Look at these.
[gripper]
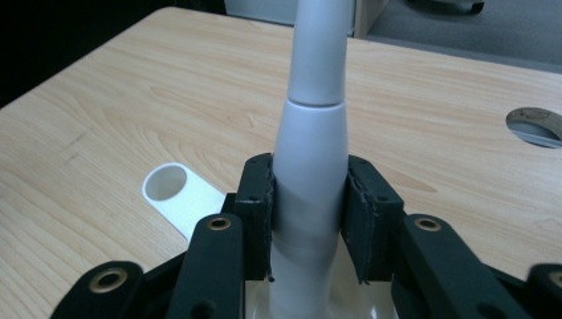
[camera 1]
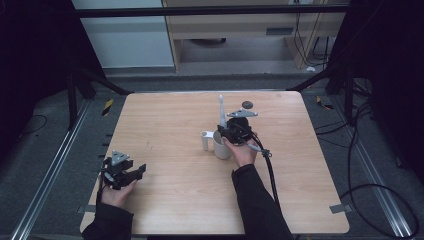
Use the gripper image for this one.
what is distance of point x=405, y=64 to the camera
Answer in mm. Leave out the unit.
312
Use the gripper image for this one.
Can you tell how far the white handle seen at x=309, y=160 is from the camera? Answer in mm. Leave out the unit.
83
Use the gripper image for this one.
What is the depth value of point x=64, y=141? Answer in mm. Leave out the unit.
301
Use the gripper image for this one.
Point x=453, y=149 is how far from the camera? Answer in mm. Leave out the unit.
237
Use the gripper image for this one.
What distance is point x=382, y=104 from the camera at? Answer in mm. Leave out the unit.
279
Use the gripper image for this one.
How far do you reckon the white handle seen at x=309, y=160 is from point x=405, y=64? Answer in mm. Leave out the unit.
282
